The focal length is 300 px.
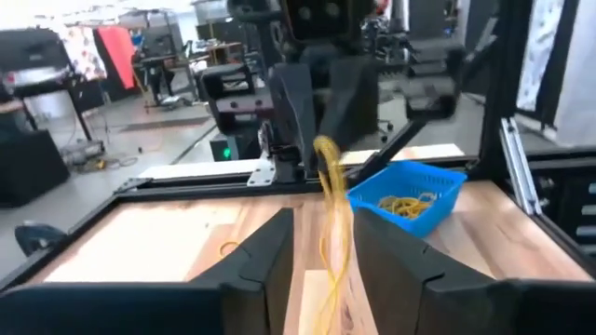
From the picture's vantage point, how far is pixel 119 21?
14.731 feet

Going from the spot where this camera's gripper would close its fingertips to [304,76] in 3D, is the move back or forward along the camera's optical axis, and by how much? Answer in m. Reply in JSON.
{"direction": "forward", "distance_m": 0.083}

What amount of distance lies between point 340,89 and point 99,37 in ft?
18.047

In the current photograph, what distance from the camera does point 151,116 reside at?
5.093 meters

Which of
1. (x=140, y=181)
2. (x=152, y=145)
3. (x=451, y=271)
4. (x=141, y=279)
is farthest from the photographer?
(x=152, y=145)

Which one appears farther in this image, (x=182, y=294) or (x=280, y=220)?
(x=280, y=220)

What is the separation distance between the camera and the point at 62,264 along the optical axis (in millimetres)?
462

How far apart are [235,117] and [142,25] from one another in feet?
17.887

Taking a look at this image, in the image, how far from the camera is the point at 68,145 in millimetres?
3657

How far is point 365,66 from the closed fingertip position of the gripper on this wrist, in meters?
0.116

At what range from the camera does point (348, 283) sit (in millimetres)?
360

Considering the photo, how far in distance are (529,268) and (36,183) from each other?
145.97 inches

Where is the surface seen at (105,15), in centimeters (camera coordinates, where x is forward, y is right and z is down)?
(436.5, -284.3, -226.4)

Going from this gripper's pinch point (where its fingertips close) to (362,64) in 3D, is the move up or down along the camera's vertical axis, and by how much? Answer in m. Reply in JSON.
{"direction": "up", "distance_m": 0.084}

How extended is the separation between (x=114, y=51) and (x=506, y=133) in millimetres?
5423

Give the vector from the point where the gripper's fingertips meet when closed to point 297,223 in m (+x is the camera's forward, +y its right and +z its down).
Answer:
(0.377, -0.014, 0.068)

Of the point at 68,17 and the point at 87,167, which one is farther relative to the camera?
the point at 68,17

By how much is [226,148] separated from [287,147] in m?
1.599

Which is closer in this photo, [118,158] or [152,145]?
[118,158]

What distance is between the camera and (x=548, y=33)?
2.613 m

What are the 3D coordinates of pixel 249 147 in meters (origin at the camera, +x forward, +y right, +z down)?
(1.936, -0.326, -0.144)

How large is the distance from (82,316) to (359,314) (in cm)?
32.8

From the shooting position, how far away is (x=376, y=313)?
0.084 meters

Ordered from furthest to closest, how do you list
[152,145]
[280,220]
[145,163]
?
[152,145] → [145,163] → [280,220]

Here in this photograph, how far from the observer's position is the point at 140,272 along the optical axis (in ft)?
1.393

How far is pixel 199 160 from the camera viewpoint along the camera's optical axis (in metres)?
3.176

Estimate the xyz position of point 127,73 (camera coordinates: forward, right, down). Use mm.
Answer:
(4715, -2724, -1529)
